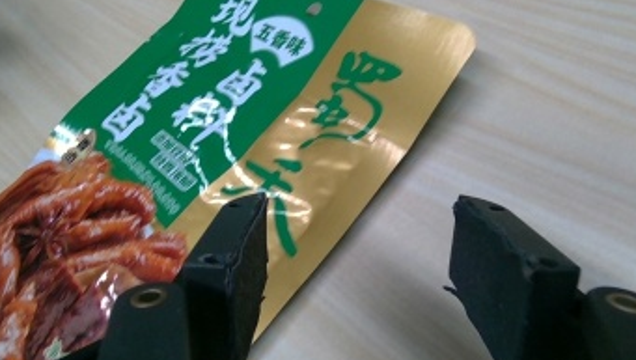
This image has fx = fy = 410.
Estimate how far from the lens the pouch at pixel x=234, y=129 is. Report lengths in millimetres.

Somewhere near 179 millimetres.

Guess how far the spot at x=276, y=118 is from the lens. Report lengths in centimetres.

Close to 17.7 centimetres.

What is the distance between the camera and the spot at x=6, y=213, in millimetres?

The depth is 194 millimetres.

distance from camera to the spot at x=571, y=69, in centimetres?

Looks like 15.6 centimetres.

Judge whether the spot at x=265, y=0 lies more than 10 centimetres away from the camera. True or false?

True

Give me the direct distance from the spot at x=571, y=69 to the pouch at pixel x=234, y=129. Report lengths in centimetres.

Around 13.8 centimetres.

